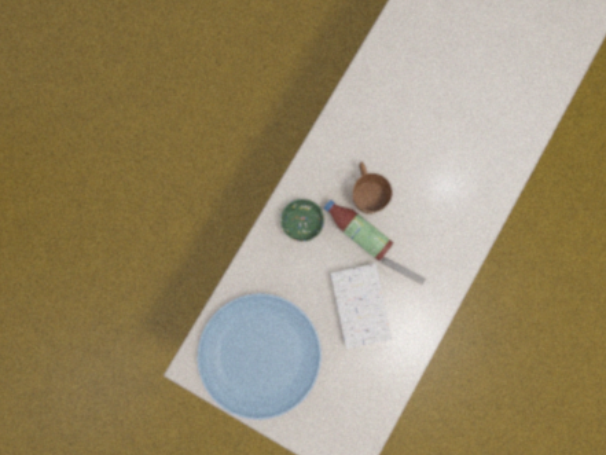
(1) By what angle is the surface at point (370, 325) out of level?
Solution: 0 deg
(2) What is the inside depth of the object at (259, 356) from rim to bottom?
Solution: 2.9 cm
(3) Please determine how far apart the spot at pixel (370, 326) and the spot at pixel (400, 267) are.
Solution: 15.4 cm
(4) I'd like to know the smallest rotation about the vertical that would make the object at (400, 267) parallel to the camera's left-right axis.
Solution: 29 deg
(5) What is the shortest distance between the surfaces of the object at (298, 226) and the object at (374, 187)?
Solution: 7.5 cm
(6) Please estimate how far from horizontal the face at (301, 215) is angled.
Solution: 1 deg
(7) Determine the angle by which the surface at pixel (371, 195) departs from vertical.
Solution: 90 deg
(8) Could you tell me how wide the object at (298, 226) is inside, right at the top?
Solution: 9.7 cm
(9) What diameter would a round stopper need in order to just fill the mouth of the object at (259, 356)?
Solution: 27.0 cm
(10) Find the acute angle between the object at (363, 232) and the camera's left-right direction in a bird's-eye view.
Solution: 40 deg
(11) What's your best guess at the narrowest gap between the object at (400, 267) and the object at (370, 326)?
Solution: 1.7 cm
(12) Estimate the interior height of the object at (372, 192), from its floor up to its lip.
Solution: 7.2 cm
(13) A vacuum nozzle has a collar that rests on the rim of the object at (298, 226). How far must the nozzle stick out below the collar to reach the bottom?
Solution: 4.0 cm
